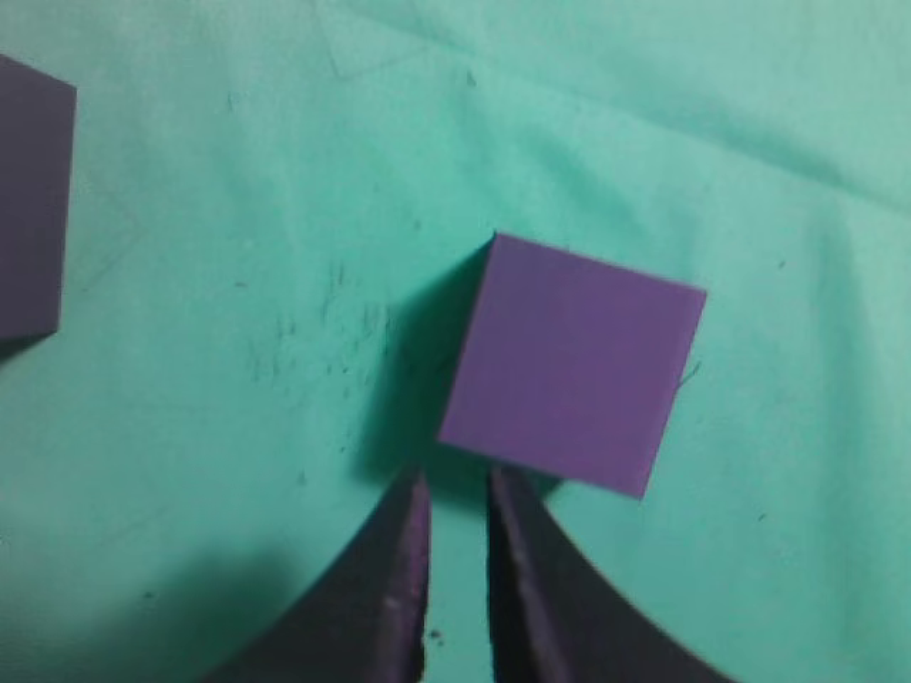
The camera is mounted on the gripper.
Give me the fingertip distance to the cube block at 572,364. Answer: The separation between the fingertips and the cube block at 572,364 measures 6.4 cm.
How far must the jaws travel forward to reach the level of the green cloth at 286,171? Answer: The green cloth at 286,171 lies ahead of the gripper tips, along the gripper axis, by 12.4 cm.
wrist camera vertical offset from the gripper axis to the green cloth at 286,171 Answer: In the end effector frame, the vertical misalignment between the approach axis and the green cloth at 286,171 is 2.3 cm up.
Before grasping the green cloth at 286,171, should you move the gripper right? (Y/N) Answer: N
